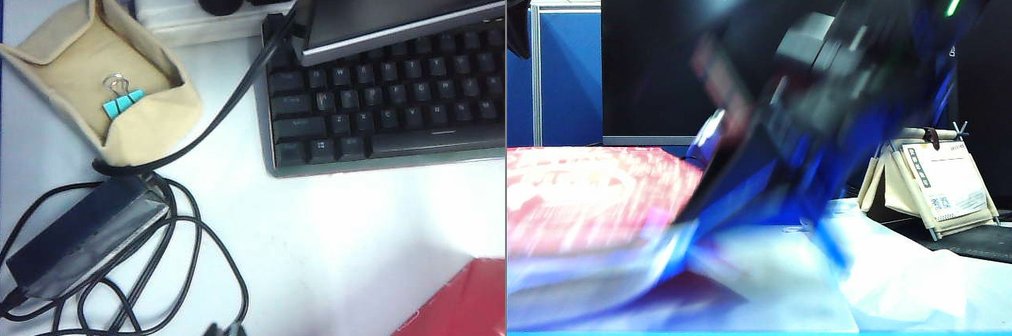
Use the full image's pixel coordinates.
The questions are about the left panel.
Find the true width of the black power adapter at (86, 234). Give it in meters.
That'd be about 0.044 meters.
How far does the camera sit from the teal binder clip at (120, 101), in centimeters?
Estimated at 34.8 centimeters.
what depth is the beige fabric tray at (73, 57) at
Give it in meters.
Its depth is about 0.367 meters.
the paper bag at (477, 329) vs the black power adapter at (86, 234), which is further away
The black power adapter lies farther out.
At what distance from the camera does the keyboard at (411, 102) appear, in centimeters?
About 33.8 centimeters.
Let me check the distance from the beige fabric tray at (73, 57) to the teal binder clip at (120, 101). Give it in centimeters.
Roughly 6.5 centimeters.
